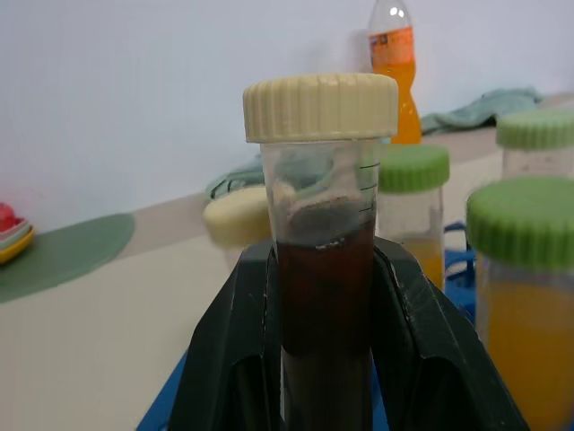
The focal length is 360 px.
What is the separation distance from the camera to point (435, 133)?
0.605 meters

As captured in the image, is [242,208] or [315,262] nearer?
[315,262]

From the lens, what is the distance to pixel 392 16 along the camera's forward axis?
18.80 inches

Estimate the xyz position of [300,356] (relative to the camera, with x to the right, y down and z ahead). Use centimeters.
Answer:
(0.3, 3.3, 8.3)

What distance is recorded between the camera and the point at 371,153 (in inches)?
2.87

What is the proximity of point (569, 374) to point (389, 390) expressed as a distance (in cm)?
6.4

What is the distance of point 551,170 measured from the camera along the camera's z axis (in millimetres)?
153

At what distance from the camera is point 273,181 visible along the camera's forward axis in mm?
75

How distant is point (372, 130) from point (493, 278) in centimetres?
5.6

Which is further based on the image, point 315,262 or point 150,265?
point 150,265

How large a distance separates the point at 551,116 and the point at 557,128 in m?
0.011

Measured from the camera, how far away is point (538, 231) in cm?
7.7

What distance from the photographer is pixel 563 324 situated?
3.49 inches

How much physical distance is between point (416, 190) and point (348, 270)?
7.3cm

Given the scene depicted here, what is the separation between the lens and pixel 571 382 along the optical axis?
3.83 inches

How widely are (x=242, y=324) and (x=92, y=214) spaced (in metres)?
0.580

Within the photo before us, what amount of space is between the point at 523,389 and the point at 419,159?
82mm

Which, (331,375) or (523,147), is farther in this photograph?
(523,147)

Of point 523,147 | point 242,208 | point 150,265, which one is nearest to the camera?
point 242,208

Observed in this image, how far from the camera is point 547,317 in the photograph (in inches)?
3.50

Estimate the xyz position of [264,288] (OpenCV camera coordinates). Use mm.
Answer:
(-4, 14, 69)

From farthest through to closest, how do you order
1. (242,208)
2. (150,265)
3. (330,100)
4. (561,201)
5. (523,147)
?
(150,265), (523,147), (242,208), (561,201), (330,100)

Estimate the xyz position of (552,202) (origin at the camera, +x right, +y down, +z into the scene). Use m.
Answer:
(0.065, -0.003, 0.085)
